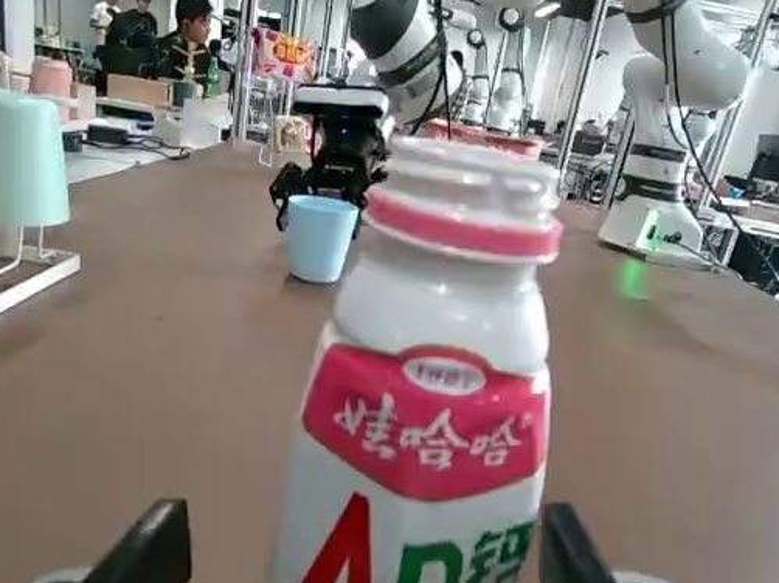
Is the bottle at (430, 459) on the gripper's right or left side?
right
